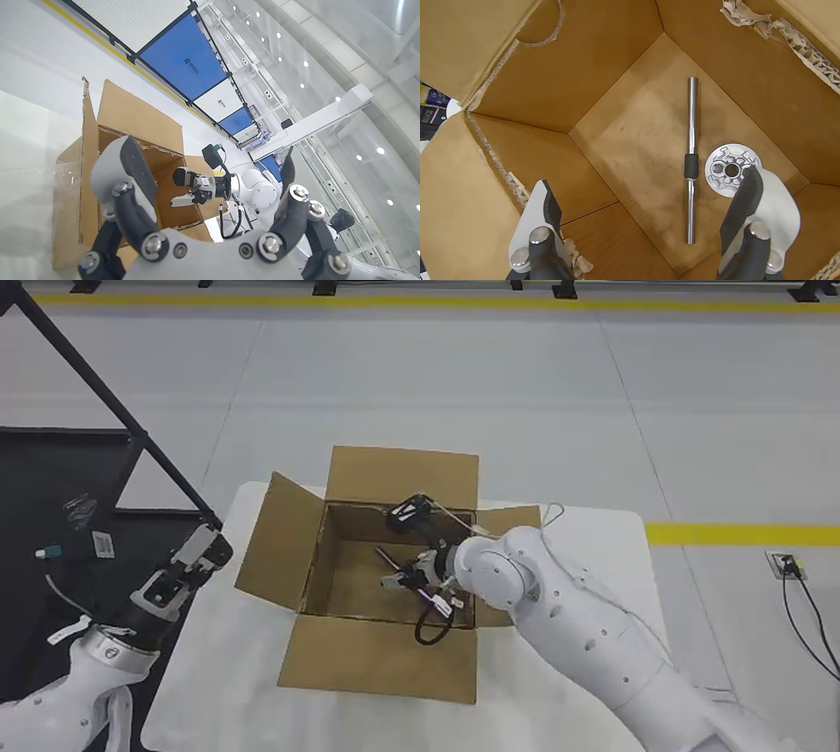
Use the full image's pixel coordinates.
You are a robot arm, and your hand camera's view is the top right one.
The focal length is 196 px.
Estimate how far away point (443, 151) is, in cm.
17.5
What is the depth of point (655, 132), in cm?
28.9
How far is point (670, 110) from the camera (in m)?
0.282
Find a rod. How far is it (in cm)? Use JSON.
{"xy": [690, 157], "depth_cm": 25.8}
